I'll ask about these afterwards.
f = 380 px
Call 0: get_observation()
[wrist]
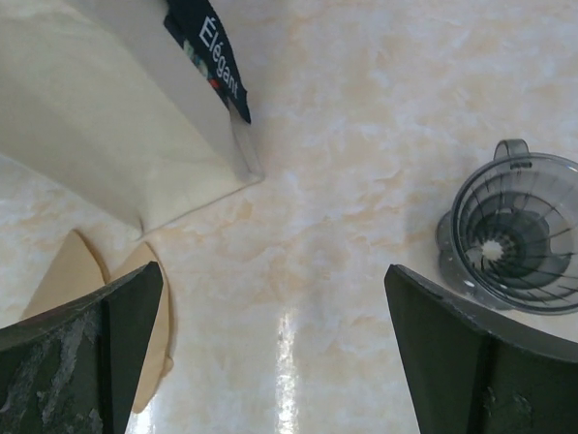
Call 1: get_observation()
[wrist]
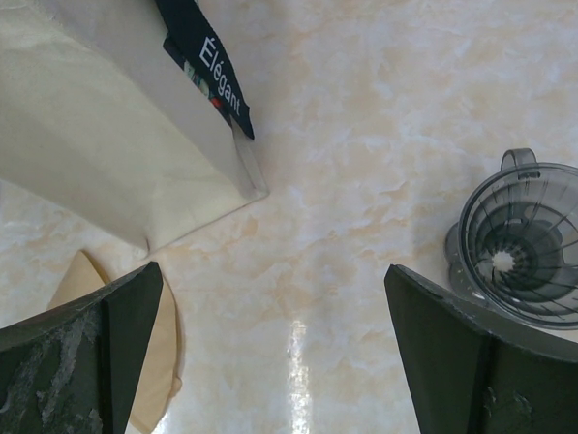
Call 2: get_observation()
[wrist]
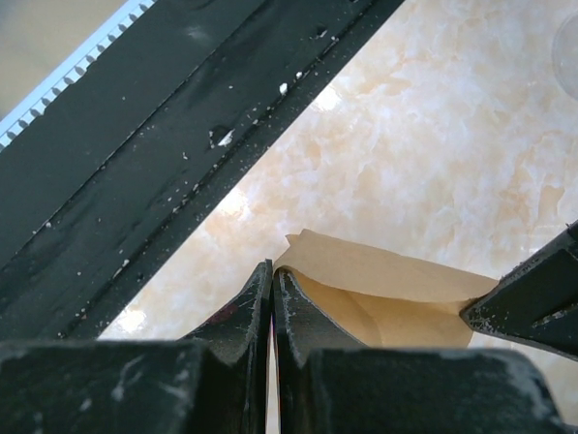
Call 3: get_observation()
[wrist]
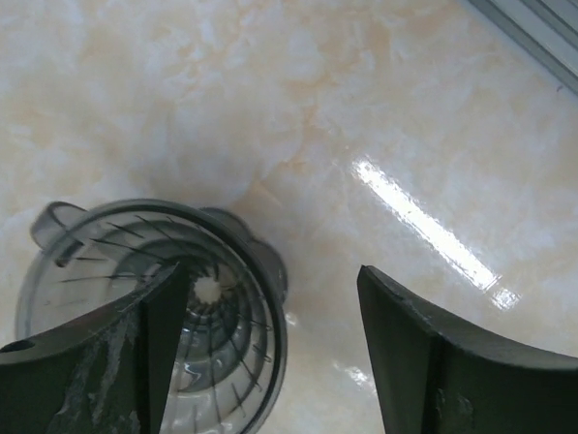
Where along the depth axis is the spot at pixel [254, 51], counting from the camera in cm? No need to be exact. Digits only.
21
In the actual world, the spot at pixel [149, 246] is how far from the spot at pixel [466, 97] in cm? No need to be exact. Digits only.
18
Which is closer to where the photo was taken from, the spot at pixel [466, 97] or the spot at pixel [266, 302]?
spot at pixel [266, 302]
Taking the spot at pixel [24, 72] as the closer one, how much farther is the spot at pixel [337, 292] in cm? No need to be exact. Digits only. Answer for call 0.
11
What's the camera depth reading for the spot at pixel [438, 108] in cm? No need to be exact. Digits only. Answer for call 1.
36
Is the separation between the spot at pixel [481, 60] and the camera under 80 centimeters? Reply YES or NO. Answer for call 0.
YES
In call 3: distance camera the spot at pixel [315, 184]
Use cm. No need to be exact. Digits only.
21
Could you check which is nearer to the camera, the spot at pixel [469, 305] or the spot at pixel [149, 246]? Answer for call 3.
spot at pixel [149, 246]
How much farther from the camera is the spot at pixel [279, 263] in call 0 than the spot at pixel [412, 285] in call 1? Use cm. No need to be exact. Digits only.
22
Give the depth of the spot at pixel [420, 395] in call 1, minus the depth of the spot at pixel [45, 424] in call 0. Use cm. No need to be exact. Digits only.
4
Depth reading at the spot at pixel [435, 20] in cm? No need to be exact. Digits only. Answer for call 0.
39
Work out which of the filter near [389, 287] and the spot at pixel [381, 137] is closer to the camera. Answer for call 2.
filter near [389, 287]
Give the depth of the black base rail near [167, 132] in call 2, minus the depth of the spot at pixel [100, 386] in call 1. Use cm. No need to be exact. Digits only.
19
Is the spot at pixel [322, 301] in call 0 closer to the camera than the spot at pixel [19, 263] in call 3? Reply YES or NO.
NO
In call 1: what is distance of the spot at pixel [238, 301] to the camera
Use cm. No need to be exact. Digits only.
35
